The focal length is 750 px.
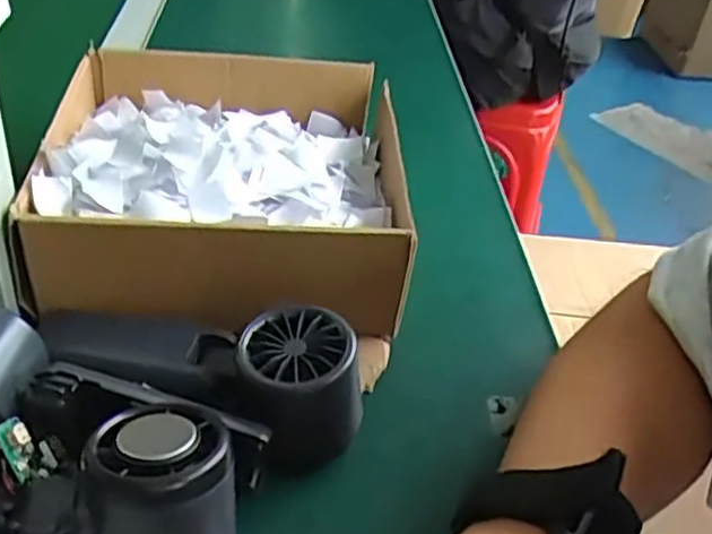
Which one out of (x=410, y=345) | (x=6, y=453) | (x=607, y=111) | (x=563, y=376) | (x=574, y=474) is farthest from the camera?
(x=607, y=111)

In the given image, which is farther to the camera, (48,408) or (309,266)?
(309,266)

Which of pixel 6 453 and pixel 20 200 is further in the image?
pixel 20 200

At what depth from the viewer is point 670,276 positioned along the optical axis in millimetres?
354

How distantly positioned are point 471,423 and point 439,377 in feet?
0.108

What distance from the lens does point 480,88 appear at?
130.6cm

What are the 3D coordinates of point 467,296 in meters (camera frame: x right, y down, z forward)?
(0.067, 0.018, 0.461)

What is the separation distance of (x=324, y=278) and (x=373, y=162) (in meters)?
0.140

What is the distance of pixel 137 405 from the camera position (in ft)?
1.000

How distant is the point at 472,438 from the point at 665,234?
2186 mm

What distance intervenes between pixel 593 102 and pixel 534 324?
2.134 metres

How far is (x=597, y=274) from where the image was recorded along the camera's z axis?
1.168m

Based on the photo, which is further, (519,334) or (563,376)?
(519,334)

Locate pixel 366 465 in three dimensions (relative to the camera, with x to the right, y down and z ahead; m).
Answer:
(0.005, 0.093, 0.352)

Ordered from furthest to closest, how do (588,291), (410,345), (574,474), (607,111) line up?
(607,111) > (588,291) > (410,345) > (574,474)

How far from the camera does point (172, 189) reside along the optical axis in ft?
1.294

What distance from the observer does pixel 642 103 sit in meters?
2.659

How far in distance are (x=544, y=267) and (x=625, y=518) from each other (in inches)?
35.75

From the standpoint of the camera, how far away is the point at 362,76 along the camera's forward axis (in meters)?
0.528

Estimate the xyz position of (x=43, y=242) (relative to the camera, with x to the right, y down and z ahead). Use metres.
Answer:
(-0.151, -0.012, 0.351)

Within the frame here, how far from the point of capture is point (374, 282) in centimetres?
38.9

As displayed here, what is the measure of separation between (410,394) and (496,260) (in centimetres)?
13.3

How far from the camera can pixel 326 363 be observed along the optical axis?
320mm
